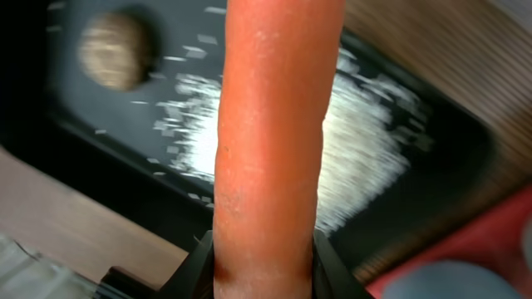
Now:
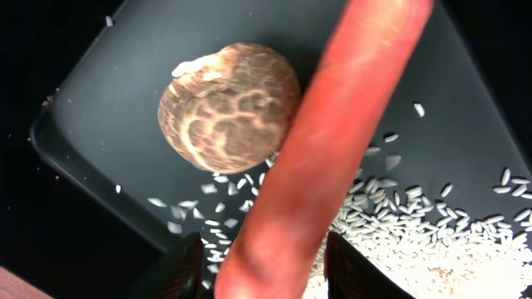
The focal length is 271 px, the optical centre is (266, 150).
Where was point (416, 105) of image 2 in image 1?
[210, 9]
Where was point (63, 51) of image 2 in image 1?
[35, 53]
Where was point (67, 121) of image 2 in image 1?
[57, 96]
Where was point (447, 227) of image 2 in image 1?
hidden
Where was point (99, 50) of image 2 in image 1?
[52, 47]
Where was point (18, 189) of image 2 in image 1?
[45, 142]
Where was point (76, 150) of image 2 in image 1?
[68, 114]
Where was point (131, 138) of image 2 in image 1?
[88, 95]
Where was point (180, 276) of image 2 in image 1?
on the gripper
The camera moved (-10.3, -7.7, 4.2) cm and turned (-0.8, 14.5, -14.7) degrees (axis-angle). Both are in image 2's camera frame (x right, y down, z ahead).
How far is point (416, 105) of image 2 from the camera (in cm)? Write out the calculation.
Same point in image 1: (210, 9)
Lens distortion: small
Without the rotation = (210, 9) rotated by (0.8, -14.5, 14.7) degrees = (176, -26)
Parallax in x = 176 - 416 = -240 px
Pixels from centre = 176 - 266 = -90 px
Depth = (focal length × move right - pixels from centre × move ahead) / parallax = (271 × (-10.3) - (-90) × 4.2) / (-240) = (-2791.3 - (-378)) / (-240) = -2413.3 / (-240) = 10.1 cm
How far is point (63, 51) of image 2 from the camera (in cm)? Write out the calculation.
Same point in image 1: (35, 53)
Lens distortion: small
Without the rotation = (35, 53) rotated by (0.8, -14.5, 14.7) degrees = (-73, -65)
Parallax in x = -73 - 63 = -136 px
Pixels from centre = -73 - 266 = -339 px
Depth = (focal length × move right - pixels from centre × move ahead) / parallax = (271 × (-10.3) - (-339) × 4.2) / (-136) = (-2791.3 - (-1423.8)) / (-136) = -1367.5 / (-136) = 10.1 cm
